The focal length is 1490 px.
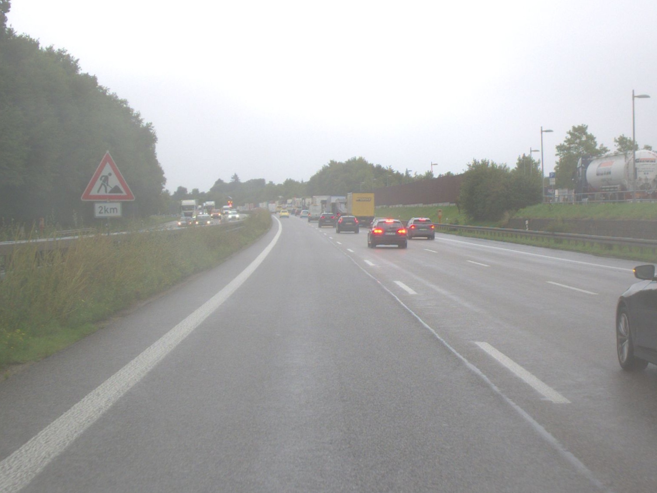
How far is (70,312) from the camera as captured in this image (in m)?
20.0

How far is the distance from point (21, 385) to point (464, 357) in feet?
17.4

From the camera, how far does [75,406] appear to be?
39.1ft

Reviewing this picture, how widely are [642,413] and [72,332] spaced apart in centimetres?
943

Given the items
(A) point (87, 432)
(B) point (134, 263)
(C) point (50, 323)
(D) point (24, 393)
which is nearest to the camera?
(A) point (87, 432)

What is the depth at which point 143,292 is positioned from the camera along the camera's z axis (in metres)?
25.9

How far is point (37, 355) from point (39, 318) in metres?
2.48

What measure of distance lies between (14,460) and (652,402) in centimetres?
569

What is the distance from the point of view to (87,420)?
11159mm

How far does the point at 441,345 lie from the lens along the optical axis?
1783 centimetres

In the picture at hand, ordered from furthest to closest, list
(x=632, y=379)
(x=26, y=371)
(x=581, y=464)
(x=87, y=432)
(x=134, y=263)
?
(x=134, y=263), (x=26, y=371), (x=632, y=379), (x=87, y=432), (x=581, y=464)

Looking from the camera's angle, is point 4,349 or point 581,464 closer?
point 581,464

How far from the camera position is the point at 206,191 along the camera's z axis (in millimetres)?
32211

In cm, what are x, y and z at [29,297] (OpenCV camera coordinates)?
(-382, 65, 1901)

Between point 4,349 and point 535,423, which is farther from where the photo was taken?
point 4,349

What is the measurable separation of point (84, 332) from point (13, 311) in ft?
7.25

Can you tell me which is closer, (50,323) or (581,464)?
(581,464)

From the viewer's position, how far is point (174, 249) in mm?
34800

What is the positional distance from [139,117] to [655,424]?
22.3 m

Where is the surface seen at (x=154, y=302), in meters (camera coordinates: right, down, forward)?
(-3.13, 1.00, 26.79)

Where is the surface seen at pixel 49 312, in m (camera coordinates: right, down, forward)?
(-3.59, 0.85, 19.15)

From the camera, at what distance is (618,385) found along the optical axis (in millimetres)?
13673

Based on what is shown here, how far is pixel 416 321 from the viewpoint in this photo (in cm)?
2180
